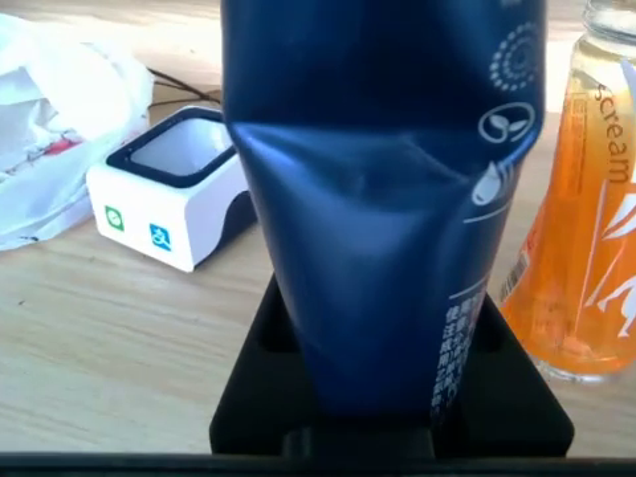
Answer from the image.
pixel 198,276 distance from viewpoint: 11 inches
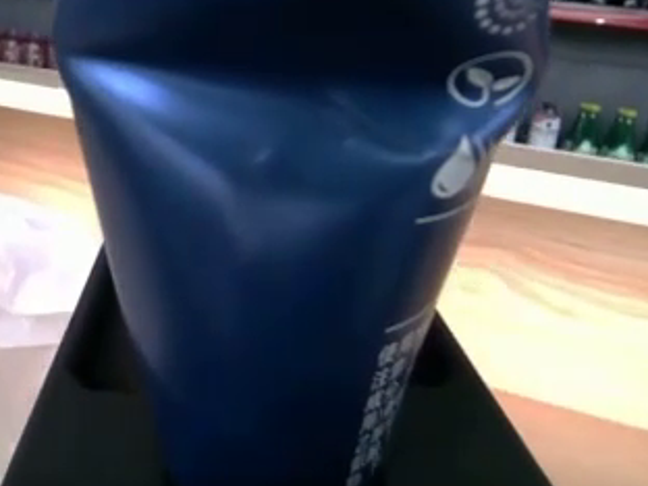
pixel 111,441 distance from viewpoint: 3 inches
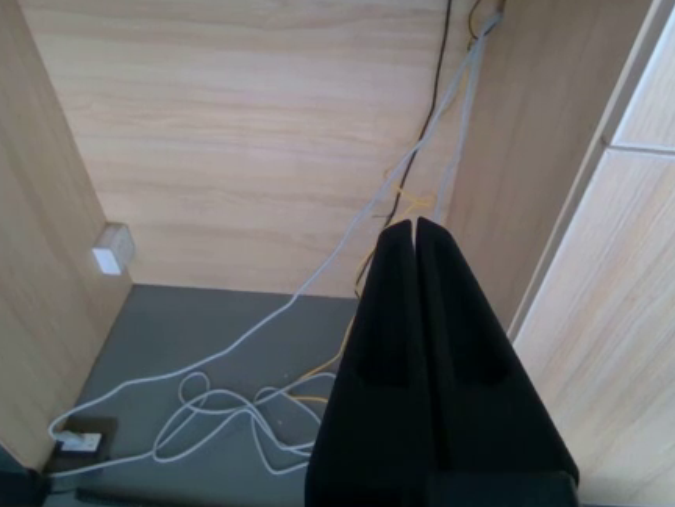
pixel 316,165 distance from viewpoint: 40 inches
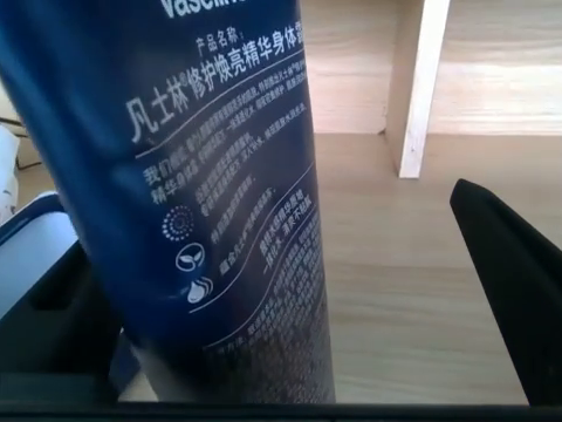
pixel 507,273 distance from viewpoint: 4 inches
